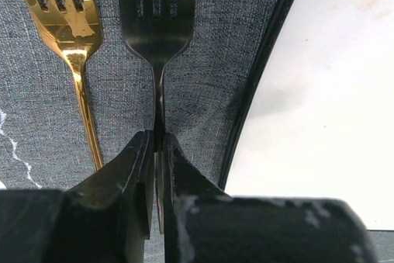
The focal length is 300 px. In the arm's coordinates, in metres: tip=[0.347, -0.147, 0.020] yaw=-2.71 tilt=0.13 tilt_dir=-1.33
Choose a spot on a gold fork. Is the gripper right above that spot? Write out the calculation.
Gold fork: pixel (68, 15)
Spot straight below the gripper: (159, 128)
Error right in the picture: about -0.030 m
Error up in the picture: about 0.064 m
Picture right, in the arm's axes = (cos(yaw), sin(yaw)) = (cos(-2.71), sin(-2.71)) = (-0.908, -0.418)
Picture up, in the arm's axes = (-sin(yaw), cos(yaw)) = (0.418, -0.908)
Move = error right * picture right + error up * picture up = -0.030 * (-0.908, -0.418) + 0.064 * (0.418, -0.908) = (0.054, -0.046) m
Goal = tip + move = (0.347, -0.147) + (0.054, -0.046) = (0.401, -0.193) m
Distance to move = sqrt(0.054^2 + (-0.046)^2) = 0.071 m
Lined up (within 0.02 m)? 0.071 >= 0.02, so no
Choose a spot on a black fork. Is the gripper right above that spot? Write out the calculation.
Black fork: pixel (158, 39)
Spot straight below the gripper: (159, 128)
Error right in the picture: about 0.001 m
Error up in the picture: about 0.056 m
Picture right, in the arm's axes = (cos(yaw), sin(yaw)) = (cos(-2.71), sin(-2.71)) = (-0.908, -0.418)
Picture up, in the arm's axes = (-sin(yaw), cos(yaw)) = (0.418, -0.908)
Move = error right * picture right + error up * picture up = 0.001 * (-0.908, -0.418) + 0.056 * (0.418, -0.908) = (0.022, -0.051) m
Goal = tip + move = (0.347, -0.147) + (0.022, -0.051) = (0.369, -0.198) m
Distance to move = sqrt(0.022^2 + (-0.051)^2) = 0.056 m
Lined up (within 0.02 m)? 0.056 >= 0.02, so no
